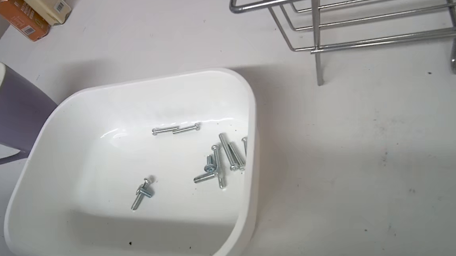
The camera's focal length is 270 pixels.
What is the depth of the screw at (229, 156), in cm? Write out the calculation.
Real size ≈ 4.1 cm
Edges: (221, 133), (235, 170)
Size in the image = √((235 − 221)² + (170 − 133)²) = 40 px
Distance = focal length × real size ÷ size in the image = 270 × 4.1 ÷ 40 = 27.7 cm
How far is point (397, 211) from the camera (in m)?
0.203
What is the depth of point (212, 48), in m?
0.356
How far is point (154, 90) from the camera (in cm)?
28.6
